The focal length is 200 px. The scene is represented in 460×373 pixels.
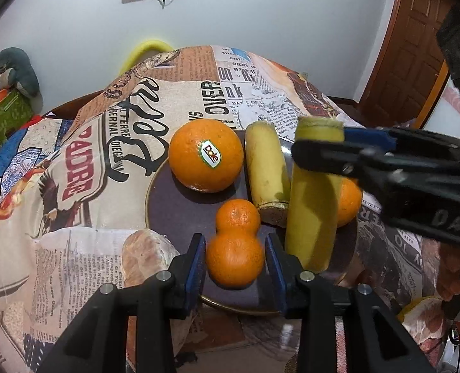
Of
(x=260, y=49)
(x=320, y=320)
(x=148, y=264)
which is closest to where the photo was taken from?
(x=320, y=320)

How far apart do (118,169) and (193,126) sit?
0.305ft

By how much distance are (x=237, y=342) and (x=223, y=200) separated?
0.390ft

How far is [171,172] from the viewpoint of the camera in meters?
0.179

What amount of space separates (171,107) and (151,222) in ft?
0.768

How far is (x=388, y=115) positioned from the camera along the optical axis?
4.724 ft

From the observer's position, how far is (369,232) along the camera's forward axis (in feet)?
0.526

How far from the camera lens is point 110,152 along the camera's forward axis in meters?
0.207

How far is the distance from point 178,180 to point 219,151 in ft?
0.145

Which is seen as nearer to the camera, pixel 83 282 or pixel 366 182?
pixel 366 182

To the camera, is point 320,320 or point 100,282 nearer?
point 320,320

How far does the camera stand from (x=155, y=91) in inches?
12.44

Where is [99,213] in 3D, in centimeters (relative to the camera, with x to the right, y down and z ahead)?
(-11.2, 2.2, 14.1)

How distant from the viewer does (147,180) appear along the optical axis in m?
0.181

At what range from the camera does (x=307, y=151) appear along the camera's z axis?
10.3 centimetres

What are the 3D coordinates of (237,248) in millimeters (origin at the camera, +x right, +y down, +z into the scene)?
(4, 38, 116)

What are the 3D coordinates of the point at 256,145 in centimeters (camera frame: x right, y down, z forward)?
(2.5, -4.0, 18.5)

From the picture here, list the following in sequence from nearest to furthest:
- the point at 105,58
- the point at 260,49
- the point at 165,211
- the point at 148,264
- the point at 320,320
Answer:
the point at 320,320
the point at 148,264
the point at 165,211
the point at 105,58
the point at 260,49

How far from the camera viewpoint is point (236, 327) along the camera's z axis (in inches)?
4.31

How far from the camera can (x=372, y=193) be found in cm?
6.2

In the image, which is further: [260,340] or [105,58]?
[105,58]

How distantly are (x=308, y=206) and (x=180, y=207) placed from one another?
0.102 metres

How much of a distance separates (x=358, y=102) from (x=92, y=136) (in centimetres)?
246.2
